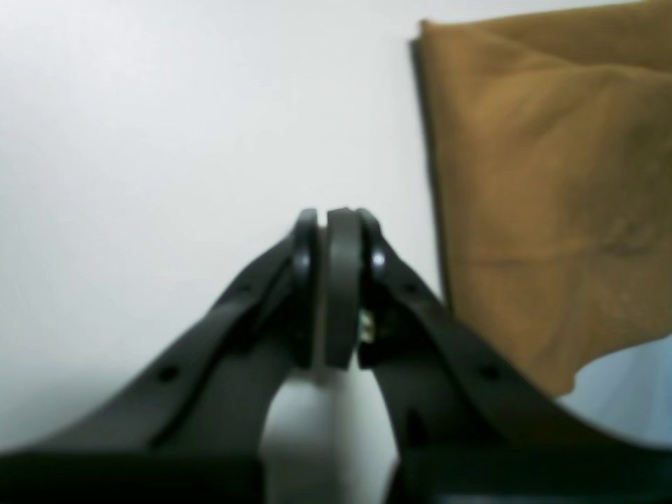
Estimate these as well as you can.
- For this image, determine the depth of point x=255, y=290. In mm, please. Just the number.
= 86
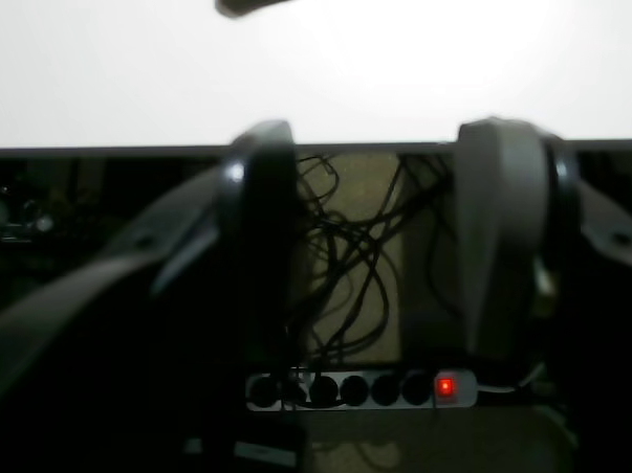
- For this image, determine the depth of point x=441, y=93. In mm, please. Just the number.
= 135
